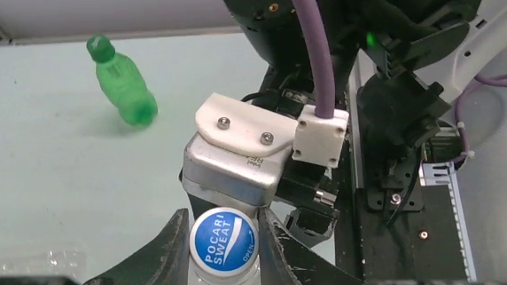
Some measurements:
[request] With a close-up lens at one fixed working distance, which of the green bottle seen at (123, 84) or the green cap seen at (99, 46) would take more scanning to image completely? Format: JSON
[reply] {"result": "the green bottle"}
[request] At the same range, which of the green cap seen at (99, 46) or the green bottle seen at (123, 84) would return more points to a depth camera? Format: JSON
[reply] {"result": "the green bottle"}
